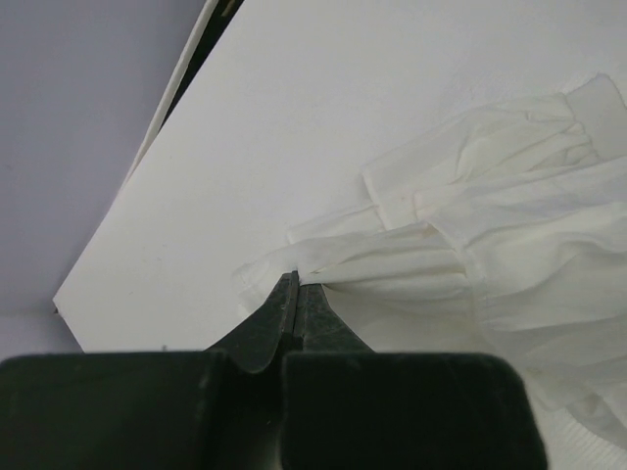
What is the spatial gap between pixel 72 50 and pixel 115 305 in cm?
33.5

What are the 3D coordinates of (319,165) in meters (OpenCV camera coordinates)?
(0.004, -0.084, 0.430)

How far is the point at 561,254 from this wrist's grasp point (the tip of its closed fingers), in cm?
20.7

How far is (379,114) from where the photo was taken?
0.41 metres

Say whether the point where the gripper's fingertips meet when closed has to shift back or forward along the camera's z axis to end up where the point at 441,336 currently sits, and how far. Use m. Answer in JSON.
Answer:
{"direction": "forward", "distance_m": 0.158}

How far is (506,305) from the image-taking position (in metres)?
0.27

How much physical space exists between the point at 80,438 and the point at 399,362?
0.03 meters

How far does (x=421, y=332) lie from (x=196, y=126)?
0.41 meters

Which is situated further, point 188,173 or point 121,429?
point 188,173

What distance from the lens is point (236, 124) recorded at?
0.50 m

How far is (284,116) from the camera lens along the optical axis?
1.526ft

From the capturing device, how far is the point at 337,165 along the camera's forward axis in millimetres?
420

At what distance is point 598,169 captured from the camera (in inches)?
11.31

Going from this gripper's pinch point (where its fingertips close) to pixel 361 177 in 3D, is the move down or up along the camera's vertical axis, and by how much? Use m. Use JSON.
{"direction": "up", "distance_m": 0.082}

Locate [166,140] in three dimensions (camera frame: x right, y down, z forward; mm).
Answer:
(-218, -145, 553)

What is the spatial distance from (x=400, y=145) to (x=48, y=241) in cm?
51.5

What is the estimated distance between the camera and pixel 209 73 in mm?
539

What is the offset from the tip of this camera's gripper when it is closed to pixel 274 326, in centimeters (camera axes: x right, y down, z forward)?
(-0.4, 0.5, -5.7)

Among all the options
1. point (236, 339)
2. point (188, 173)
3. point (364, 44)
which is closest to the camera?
point (236, 339)

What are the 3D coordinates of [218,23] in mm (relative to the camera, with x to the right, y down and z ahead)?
(-148, -332, 580)

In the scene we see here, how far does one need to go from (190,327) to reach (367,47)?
390mm

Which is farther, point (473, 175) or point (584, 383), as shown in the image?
point (473, 175)

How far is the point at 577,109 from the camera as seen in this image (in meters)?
0.33

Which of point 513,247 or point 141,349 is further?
point 141,349

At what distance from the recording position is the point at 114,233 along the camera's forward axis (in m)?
0.56

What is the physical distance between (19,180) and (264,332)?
557 millimetres

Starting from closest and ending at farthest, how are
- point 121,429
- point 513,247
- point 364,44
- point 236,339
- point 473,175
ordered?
point 121,429 → point 236,339 → point 513,247 → point 473,175 → point 364,44
